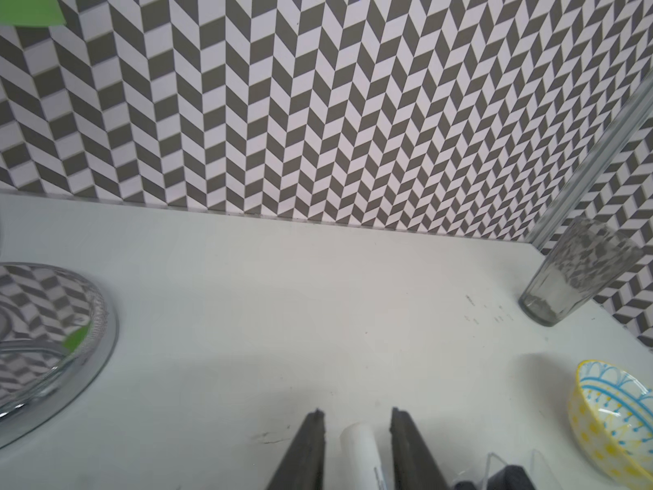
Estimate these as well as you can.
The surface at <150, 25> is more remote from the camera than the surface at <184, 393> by 0.095 metres.
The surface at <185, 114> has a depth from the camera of 0.366 metres.
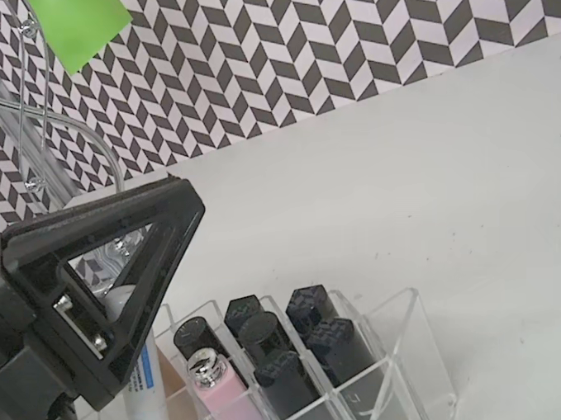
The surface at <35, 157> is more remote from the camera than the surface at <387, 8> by 0.272 metres.
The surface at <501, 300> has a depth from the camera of 0.317 metres.
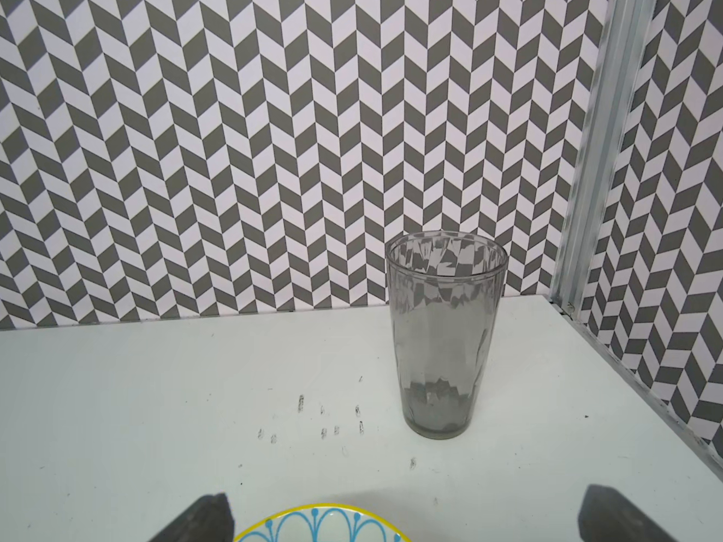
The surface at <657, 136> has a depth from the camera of 0.356 metres.
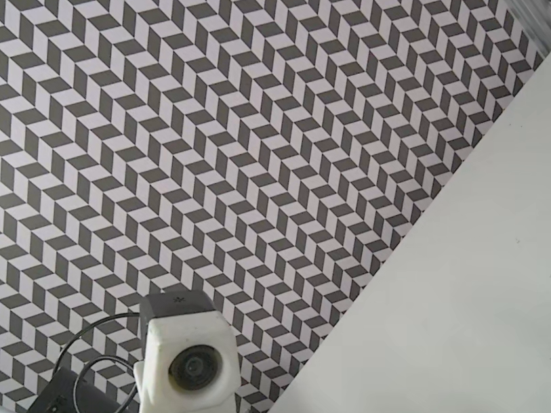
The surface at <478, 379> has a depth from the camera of 0.363 metres.
